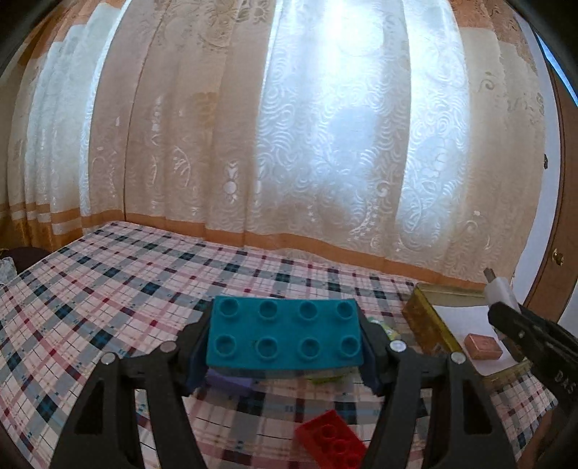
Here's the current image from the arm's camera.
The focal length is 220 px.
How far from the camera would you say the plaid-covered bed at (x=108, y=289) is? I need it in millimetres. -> Roughly 226 millimetres from the viewpoint.
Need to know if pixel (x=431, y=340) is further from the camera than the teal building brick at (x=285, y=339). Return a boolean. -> true
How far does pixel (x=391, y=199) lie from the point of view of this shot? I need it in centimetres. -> Looks like 34.9 centimetres.
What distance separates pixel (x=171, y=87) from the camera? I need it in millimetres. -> Its depth is about 301 millimetres.
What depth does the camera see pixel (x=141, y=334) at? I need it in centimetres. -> Maybe 18.4 centimetres.
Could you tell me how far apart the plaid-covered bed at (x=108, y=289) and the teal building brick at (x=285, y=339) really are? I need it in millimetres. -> About 278 millimetres.
